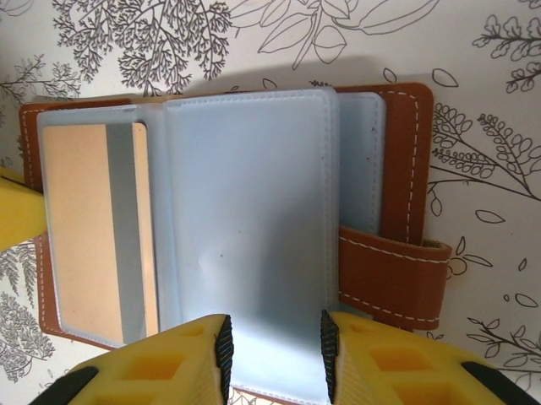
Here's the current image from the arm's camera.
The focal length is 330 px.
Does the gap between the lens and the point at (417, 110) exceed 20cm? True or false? False.
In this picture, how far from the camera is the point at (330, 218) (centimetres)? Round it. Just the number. 9
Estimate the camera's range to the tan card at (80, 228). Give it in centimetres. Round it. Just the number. 13
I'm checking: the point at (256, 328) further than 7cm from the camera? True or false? True.
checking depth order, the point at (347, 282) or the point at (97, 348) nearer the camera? point at (347, 282)
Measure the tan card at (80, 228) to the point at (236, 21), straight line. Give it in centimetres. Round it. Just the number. 10
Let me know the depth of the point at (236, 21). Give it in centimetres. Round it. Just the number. 10
